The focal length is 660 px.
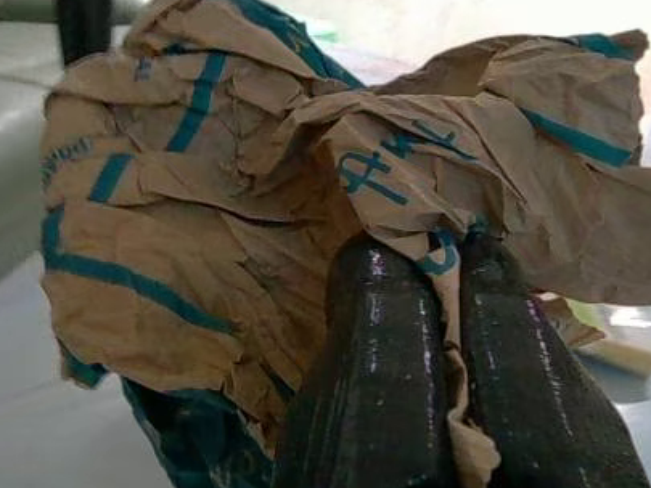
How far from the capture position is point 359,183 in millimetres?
98

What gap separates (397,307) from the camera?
0.07 metres

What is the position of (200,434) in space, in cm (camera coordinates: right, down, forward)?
(-2.0, 3.1, 10.9)

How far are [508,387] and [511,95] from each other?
2.72 inches

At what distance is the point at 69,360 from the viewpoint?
4.80 inches

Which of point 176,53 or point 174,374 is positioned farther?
point 176,53

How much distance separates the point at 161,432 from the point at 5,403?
6.16 inches

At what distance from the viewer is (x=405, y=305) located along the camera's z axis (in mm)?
76

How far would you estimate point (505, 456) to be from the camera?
59 mm

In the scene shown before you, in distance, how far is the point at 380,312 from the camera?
7.4 cm

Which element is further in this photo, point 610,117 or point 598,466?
point 610,117

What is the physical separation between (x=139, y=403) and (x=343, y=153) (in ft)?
0.18

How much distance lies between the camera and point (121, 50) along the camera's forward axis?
143 millimetres

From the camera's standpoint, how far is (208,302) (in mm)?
113

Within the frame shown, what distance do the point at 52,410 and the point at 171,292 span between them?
156mm

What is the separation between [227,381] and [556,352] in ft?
0.18

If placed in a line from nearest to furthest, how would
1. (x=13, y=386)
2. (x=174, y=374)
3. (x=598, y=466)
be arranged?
(x=598, y=466), (x=174, y=374), (x=13, y=386)

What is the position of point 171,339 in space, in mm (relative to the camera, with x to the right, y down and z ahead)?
(-25, 15, 107)

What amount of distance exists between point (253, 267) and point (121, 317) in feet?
0.08

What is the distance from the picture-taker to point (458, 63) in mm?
131

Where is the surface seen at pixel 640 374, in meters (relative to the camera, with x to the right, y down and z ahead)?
(0.154, 0.064, 0.311)

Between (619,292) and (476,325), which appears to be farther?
(619,292)

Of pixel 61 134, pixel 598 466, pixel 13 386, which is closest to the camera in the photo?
pixel 598 466
